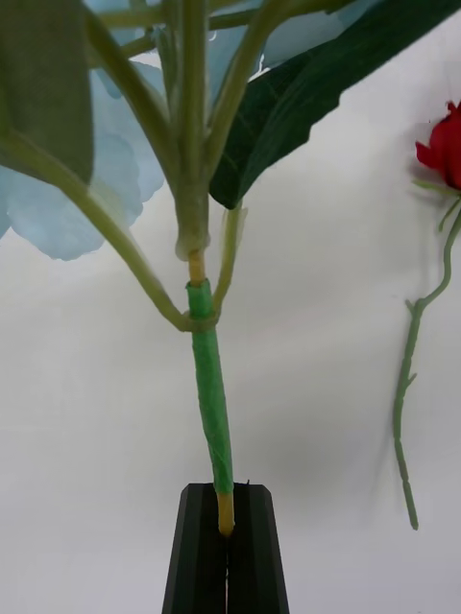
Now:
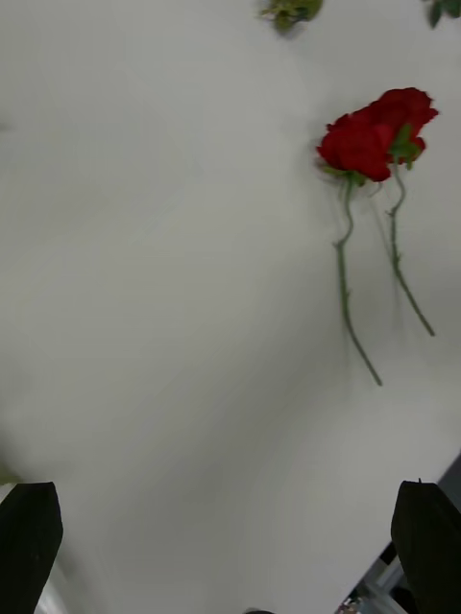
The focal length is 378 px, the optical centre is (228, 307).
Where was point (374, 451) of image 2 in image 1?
[387, 590]
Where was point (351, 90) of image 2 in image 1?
out of view
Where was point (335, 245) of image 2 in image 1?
[411, 304]
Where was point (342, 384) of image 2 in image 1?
[361, 502]
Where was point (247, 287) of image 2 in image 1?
[240, 358]
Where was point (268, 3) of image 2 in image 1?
out of view
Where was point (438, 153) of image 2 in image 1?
out of view
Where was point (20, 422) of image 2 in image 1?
out of view
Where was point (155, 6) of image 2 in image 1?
out of view
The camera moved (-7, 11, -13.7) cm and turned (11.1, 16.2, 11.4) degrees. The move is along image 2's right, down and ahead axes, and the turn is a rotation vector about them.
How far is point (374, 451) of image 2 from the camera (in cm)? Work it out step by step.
Same point in image 1: (387, 590)
Lens distortion: too large to triangulate
Depth ≈ 43.6 cm
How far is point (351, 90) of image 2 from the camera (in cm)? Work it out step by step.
Same point in image 1: out of view, so can't triangulate
Depth ≈ 48.5 cm
